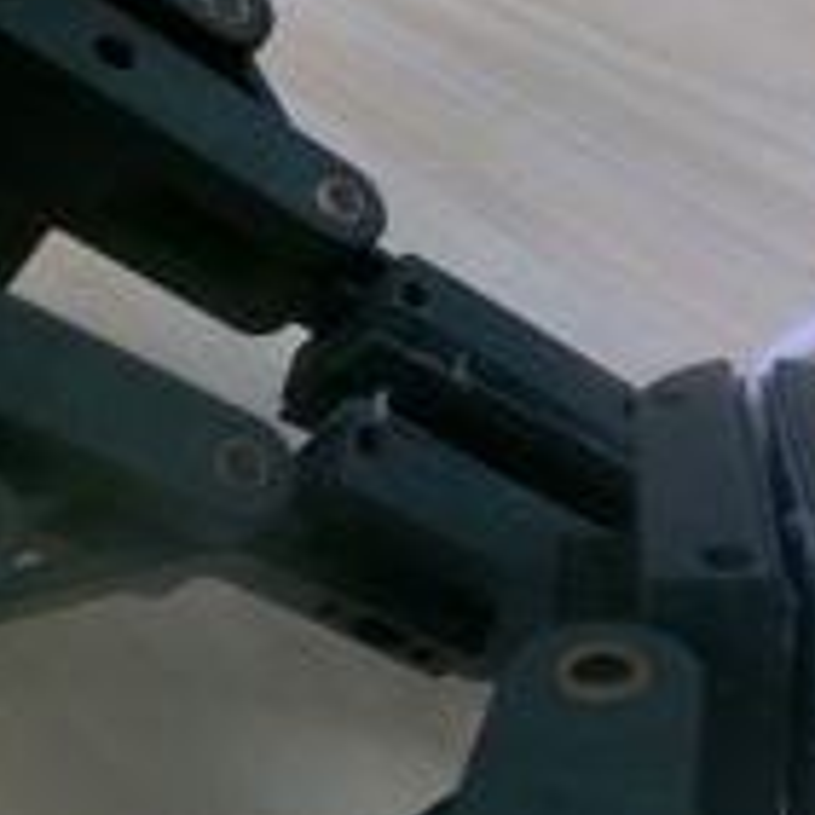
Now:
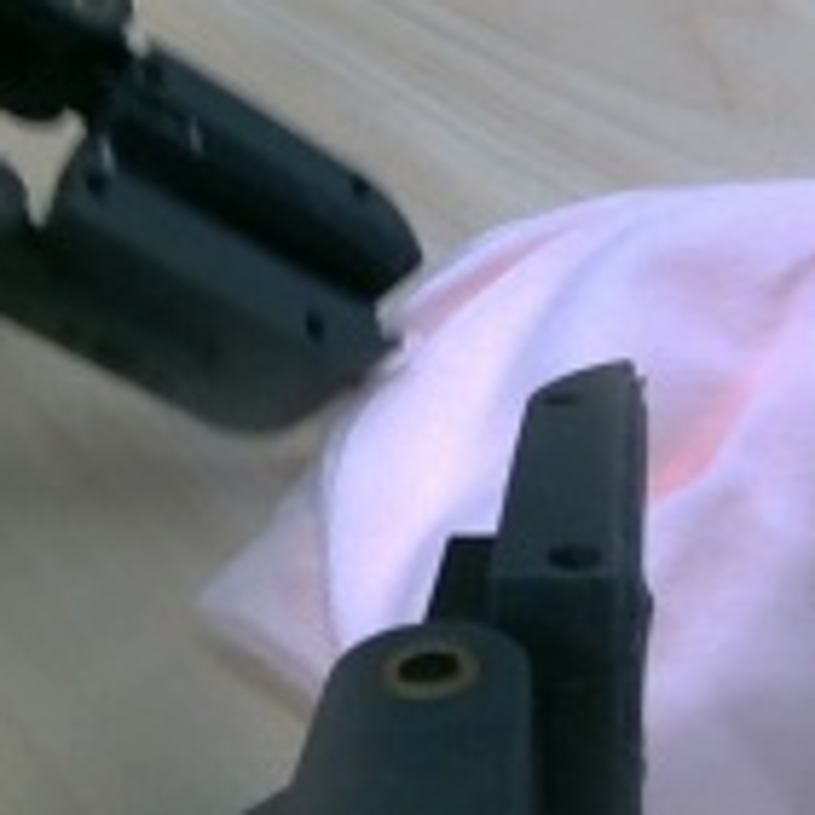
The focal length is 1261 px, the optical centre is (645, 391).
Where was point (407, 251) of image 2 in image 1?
moved
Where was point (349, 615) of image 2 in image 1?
hidden
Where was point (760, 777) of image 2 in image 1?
out of view
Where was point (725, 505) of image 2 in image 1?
out of view
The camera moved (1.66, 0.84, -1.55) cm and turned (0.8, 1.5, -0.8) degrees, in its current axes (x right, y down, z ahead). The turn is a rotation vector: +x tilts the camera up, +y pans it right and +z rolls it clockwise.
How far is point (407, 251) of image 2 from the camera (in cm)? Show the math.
In image 1: it moved, so can't triangulate
Estimated depth ~ 15.3 cm
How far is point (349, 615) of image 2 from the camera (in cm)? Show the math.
In image 1: hidden, so can't triangulate
Estimated depth ~ 12.2 cm
